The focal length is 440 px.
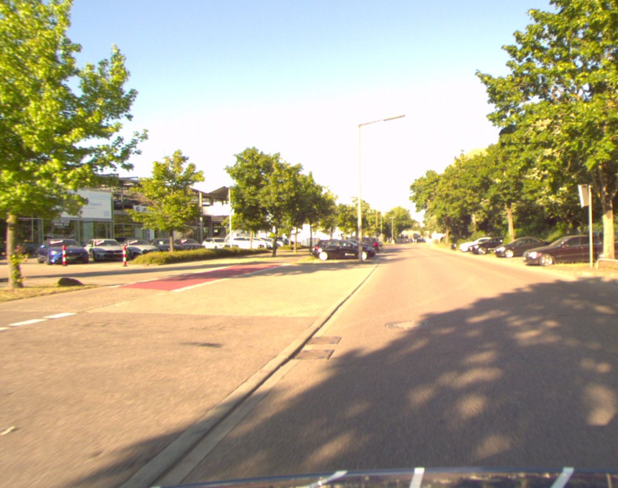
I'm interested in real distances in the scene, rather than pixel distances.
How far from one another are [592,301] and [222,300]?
31.8 feet

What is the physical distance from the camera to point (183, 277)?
18995mm

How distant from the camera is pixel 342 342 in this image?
730cm

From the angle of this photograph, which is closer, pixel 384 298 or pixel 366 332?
pixel 366 332

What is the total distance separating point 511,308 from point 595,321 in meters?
2.03

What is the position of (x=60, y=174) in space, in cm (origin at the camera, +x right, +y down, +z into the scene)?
(-625, -183, 1384)

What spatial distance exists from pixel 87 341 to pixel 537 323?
298 inches

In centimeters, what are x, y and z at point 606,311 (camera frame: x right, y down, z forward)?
(654, 150, 843)

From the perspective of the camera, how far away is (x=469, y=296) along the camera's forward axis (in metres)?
11.5

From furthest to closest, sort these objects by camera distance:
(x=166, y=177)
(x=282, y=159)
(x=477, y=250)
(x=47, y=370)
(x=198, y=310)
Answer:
(x=477, y=250)
(x=282, y=159)
(x=166, y=177)
(x=198, y=310)
(x=47, y=370)

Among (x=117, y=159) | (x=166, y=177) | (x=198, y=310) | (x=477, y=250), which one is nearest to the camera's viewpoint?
(x=198, y=310)

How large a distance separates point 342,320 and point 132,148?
9.13 m

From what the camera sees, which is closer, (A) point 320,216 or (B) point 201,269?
(B) point 201,269

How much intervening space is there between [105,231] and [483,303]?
43.0 metres

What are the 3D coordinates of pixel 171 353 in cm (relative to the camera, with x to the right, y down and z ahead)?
(-184, 159, 706)

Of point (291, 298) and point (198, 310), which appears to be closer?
point (198, 310)

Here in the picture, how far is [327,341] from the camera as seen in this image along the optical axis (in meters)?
7.50

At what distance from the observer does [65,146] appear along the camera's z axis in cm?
1279

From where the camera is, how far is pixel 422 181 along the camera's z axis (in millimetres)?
69721

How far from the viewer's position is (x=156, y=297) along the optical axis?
522 inches

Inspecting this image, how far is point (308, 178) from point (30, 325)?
33.5 metres

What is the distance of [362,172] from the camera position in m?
26.2

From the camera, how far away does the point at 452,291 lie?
1270 centimetres
